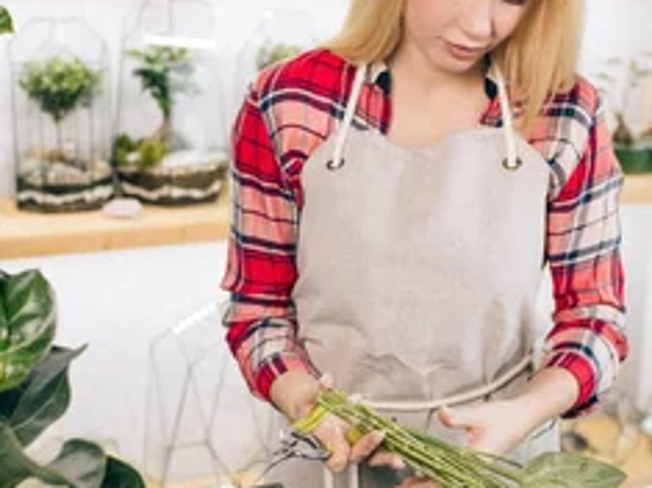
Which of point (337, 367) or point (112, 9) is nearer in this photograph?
point (337, 367)

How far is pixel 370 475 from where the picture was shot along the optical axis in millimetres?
2232

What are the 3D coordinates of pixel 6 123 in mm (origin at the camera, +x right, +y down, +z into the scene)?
(-655, -247, 3257)

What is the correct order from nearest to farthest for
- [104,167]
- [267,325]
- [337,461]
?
1. [337,461]
2. [267,325]
3. [104,167]

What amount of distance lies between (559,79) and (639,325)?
175cm

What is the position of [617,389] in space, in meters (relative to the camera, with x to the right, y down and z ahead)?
(0.70, 0.35, 3.79)

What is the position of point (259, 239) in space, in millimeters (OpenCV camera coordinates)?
(-95, -6, 2262)

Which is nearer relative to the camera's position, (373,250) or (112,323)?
(373,250)

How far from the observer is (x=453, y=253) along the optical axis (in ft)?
7.29

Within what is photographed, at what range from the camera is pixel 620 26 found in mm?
3666

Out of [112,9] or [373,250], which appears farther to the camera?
[112,9]

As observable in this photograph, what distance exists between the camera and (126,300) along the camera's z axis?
11.3ft

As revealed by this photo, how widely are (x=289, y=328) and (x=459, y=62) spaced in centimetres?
45

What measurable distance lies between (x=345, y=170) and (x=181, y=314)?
1.36 meters

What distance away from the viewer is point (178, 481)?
3.38m

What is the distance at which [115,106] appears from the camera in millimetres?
3211

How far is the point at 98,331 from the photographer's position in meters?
3.44

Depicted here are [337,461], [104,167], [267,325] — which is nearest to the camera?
[337,461]

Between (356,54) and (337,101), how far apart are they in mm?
71

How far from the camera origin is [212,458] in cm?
343

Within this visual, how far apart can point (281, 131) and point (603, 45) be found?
1640mm

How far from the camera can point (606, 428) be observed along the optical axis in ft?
12.1
